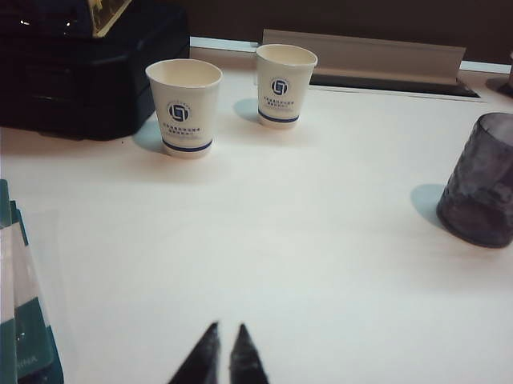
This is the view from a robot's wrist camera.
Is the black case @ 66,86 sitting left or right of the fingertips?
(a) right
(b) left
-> b
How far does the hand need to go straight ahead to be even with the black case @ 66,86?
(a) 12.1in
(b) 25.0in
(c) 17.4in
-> a
